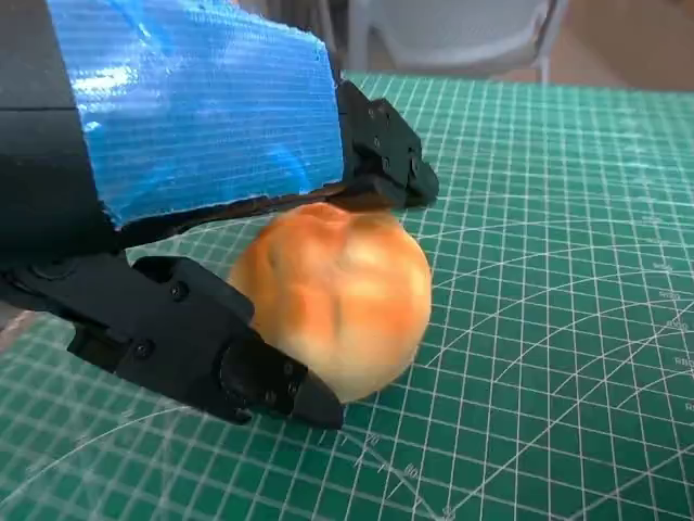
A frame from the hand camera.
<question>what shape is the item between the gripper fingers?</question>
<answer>Round, roughly a ball</answer>
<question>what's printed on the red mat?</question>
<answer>The mat is green; it has a white grid, arcs and numbers</answer>
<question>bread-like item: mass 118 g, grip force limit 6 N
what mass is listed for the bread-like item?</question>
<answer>The listed mass is 118 g.</answer>
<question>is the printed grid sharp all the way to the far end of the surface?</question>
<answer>No, it gets blurrier farther away</answer>
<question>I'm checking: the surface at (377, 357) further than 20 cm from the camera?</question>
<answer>Nope.</answer>
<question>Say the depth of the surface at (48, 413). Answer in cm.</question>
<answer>Estimated at 15.6 cm.</answer>
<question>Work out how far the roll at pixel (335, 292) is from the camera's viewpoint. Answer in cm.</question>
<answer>It's 12.8 cm away.</answer>
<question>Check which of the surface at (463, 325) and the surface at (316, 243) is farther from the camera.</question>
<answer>the surface at (463, 325)</answer>
